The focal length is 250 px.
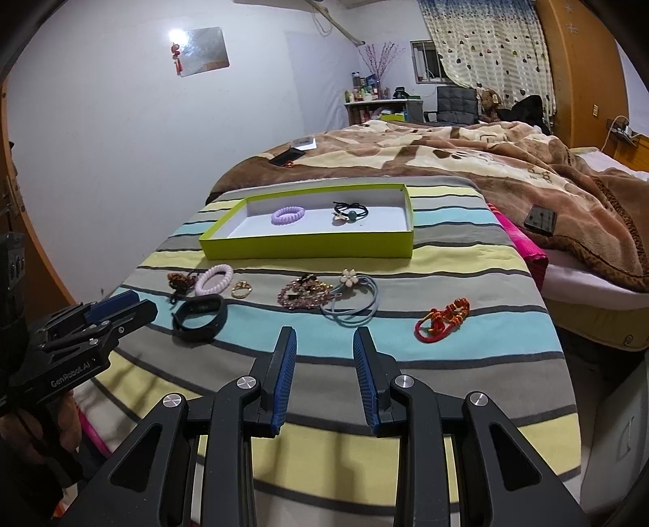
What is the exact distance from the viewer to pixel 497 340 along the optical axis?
0.512ft

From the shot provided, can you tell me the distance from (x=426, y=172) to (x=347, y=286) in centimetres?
59.1

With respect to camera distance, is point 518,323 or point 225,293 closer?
point 518,323

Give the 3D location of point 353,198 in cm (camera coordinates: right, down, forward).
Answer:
(4.8, -11.6, 38.1)

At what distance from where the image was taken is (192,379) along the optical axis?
0.17 m

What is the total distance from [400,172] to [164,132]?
1428mm

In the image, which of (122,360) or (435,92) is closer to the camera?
(122,360)

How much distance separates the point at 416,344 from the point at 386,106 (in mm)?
2729

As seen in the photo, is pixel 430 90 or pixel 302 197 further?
pixel 430 90

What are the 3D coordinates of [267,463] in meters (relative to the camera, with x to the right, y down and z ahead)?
(-0.035, 0.119, 0.119)

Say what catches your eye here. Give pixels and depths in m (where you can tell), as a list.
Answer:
- striped cloth (405, 337): 0.183 m
- bed (486, 153): 0.789 m
- green box (308, 245): 0.276 m
- red bracelet (442, 317)
- black band (198, 314)

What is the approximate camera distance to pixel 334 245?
26.9 centimetres

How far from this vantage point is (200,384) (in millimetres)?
171

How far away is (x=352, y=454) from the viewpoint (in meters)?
0.12

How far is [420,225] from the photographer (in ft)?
1.01

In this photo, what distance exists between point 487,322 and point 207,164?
5.801ft

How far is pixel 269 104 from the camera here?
5.371 ft

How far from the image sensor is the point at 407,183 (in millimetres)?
432
